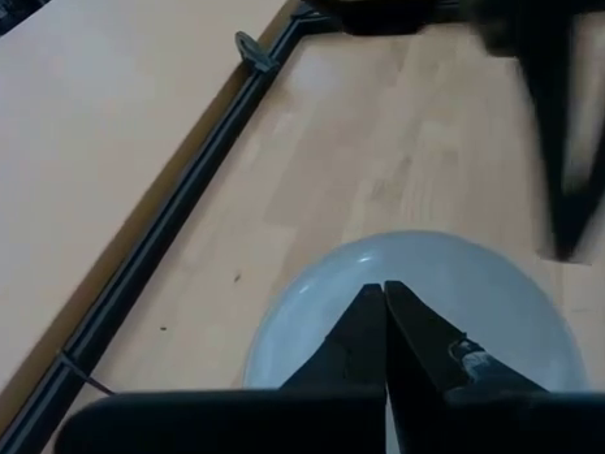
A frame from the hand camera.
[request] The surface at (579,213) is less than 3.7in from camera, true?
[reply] no
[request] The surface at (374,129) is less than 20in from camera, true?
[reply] yes
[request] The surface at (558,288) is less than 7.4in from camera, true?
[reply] no
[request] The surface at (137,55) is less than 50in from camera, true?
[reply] yes
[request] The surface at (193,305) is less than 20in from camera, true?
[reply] yes
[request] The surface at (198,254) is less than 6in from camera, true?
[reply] no
